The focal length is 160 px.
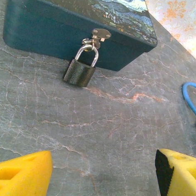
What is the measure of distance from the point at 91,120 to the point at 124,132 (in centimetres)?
5.4

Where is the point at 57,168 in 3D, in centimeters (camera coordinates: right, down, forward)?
(-3.9, 7.0, 16.1)

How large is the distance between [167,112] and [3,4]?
0.299m

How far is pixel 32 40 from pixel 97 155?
0.480ft

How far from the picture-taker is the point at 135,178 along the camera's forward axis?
20.8cm

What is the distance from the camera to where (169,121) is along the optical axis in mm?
296

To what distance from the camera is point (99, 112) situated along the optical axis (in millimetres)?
213

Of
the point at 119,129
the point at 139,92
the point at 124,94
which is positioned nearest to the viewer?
the point at 119,129

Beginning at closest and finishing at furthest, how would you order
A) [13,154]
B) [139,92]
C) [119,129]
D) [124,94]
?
[13,154]
[119,129]
[124,94]
[139,92]

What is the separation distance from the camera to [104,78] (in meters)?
0.240

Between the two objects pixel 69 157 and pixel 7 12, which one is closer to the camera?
pixel 7 12

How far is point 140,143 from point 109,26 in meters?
0.164

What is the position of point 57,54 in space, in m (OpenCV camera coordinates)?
(-0.050, -0.053, 0.199)

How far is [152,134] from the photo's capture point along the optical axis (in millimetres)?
256

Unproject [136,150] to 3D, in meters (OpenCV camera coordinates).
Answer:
(0.054, 0.074, 0.226)

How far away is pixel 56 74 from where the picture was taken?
197 millimetres

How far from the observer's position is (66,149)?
0.172 meters

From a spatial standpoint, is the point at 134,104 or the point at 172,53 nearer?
the point at 134,104

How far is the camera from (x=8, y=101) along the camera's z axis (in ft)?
0.516

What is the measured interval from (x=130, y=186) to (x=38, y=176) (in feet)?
0.511

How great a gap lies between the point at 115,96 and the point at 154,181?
5.14 inches

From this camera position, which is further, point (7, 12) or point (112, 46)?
point (112, 46)

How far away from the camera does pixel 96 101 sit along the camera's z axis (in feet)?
0.711
